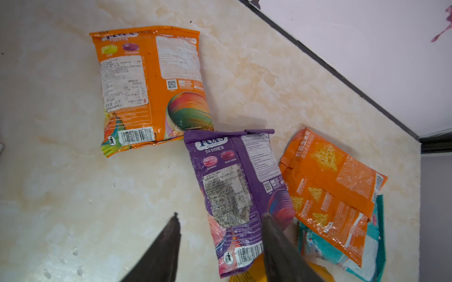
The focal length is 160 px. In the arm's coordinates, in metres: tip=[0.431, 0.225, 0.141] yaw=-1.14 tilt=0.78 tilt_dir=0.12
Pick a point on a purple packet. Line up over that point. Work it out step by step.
Purple packet: at (244, 187)
Spot straight below the gripper: (191, 200)
Error right in the image: about 0.054 m
Error up in the image: about 0.016 m
Image right, in the arm's axes = (cos(yaw), sin(yaw)) = (cos(-1.14), sin(-1.14)) = (0.418, -0.909)
Image up, in the arm's axes = (-sin(yaw), cos(yaw)) = (0.909, 0.418)
Move = error right * image right + error up * image up = 0.054 * (0.418, -0.909) + 0.016 * (0.909, 0.418) = (0.037, -0.042) m
New position = tip + move = (0.431, 0.225) + (0.037, -0.042) = (0.468, 0.183) m
Length of the move = sqrt(0.037^2 + (-0.042)^2) = 0.056 m
Lined up to begin with (within 0.02 m)? 0.056 >= 0.02, so no
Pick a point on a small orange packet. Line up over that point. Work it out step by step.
Small orange packet: at (314, 165)
Spot straight below the gripper: (191, 200)
Error right in the image: about 0.183 m
Error up in the image: about 0.044 m
Image right, in the arm's axes = (cos(yaw), sin(yaw)) = (cos(-1.14), sin(-1.14)) = (0.418, -0.909)
Image up, in the arm's axes = (-sin(yaw), cos(yaw)) = (0.909, 0.418)
Move = error right * image right + error up * image up = 0.183 * (0.418, -0.909) + 0.044 * (0.909, 0.418) = (0.116, -0.148) m
New position = tip + move = (0.431, 0.225) + (0.116, -0.148) = (0.547, 0.077) m
Length of the move = sqrt(0.116^2 + (-0.148)^2) = 0.188 m
Lined up to begin with (within 0.02 m)? 0.188 >= 0.02, so no
